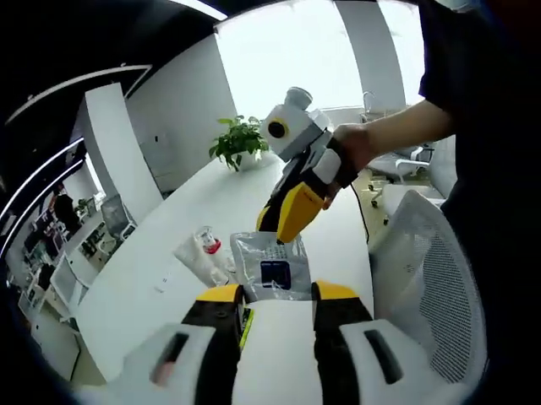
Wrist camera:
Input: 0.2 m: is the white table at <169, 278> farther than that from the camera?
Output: Yes.
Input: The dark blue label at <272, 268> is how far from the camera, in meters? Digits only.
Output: 0.120
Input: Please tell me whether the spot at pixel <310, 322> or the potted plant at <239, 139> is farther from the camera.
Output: potted plant at <239, 139>
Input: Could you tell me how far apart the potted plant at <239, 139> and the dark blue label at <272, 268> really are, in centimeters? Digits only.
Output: 97.4
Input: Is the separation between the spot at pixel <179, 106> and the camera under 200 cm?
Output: No.
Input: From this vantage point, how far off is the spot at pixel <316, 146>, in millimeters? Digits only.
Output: 187
